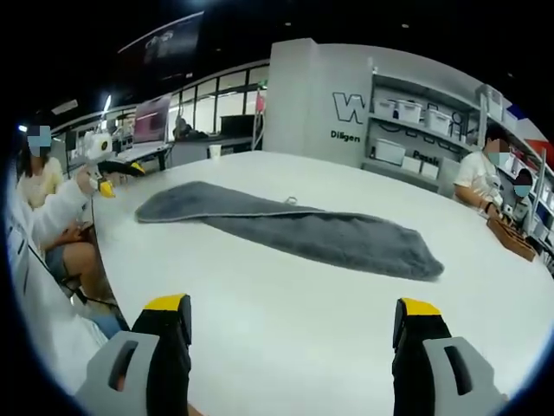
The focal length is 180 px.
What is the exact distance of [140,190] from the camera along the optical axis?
515 millimetres

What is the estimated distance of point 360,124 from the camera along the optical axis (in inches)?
92.09

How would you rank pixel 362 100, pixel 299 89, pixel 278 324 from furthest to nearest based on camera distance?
pixel 299 89 → pixel 362 100 → pixel 278 324

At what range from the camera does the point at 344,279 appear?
25.8 cm

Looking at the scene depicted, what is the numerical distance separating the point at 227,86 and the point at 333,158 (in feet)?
11.15

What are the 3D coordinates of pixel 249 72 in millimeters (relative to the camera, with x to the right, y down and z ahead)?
(-866, -3333, 3231)

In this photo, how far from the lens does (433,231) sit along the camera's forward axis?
0.41 m

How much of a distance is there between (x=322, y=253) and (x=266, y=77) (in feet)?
13.84

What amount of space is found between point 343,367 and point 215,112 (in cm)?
532.8

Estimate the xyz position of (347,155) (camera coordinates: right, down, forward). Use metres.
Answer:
(0.938, -0.933, 2.627)

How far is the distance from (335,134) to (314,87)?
0.86m

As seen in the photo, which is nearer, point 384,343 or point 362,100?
point 384,343

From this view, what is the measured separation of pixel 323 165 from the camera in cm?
103.6

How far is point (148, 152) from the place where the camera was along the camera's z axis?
56.0 centimetres

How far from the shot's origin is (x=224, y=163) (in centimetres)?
89.8

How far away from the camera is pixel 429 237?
0.38 m

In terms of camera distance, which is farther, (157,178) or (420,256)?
(157,178)
